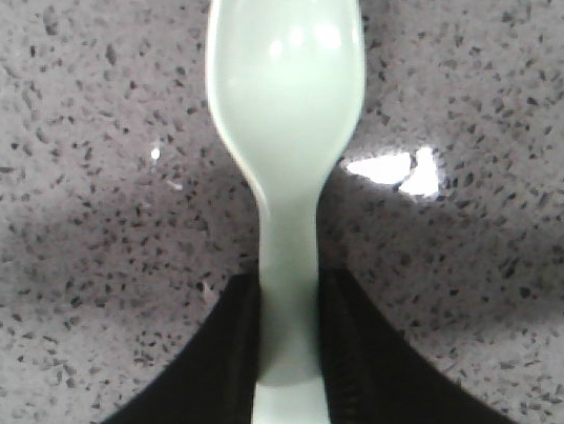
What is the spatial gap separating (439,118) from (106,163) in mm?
78

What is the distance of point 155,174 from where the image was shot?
12.3 centimetres

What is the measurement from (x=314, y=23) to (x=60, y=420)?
0.399 ft

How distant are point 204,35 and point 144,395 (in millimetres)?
75

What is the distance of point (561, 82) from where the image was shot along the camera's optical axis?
11.3cm

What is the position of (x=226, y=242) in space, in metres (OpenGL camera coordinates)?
(-0.014, -0.007, -0.127)

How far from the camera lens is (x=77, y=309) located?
135mm

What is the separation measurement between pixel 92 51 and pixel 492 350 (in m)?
0.120

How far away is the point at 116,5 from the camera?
11.2 cm

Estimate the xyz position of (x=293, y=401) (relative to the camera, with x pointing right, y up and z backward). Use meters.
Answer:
(0.003, -0.040, -0.115)

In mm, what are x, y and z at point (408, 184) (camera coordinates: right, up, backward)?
(29, 6, -121)

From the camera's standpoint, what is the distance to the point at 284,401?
4.56 inches

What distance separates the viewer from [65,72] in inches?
4.60

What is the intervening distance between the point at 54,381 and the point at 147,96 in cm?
8.0

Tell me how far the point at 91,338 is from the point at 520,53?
4.86 inches

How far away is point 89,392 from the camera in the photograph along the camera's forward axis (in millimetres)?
142

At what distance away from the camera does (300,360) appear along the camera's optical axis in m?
0.116

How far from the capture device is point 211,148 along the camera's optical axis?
12.1cm
